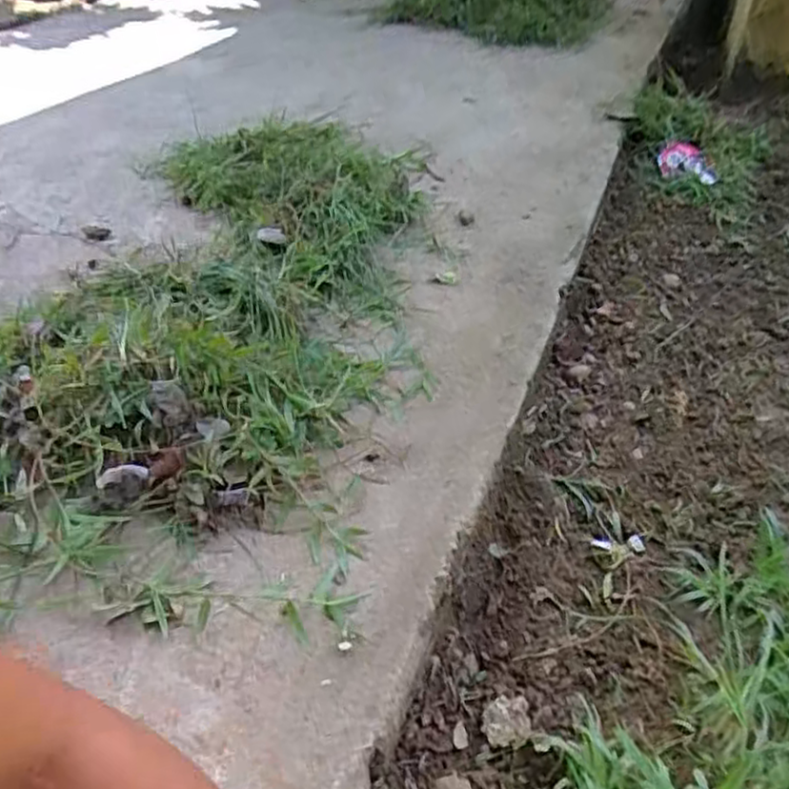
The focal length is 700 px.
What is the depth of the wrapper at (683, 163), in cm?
153.8
